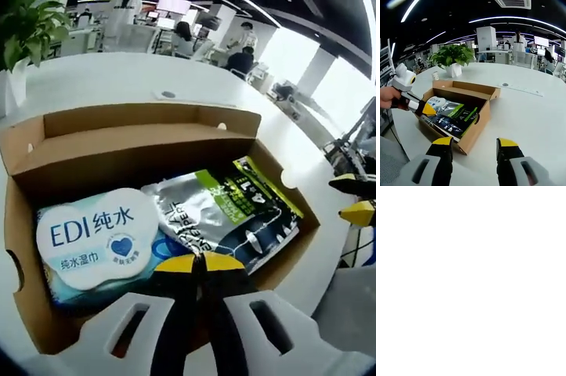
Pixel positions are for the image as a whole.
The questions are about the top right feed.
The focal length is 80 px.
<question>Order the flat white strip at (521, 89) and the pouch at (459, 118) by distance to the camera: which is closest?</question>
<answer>the pouch</answer>
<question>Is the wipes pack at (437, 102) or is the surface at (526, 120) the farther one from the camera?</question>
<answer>the wipes pack at (437, 102)</answer>
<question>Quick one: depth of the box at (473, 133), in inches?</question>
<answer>7.1in</answer>
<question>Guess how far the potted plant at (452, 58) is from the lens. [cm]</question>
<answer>59.9cm</answer>
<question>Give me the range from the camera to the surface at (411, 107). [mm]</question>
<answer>186mm</answer>
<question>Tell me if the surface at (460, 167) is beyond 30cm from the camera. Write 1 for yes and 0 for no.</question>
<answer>0</answer>
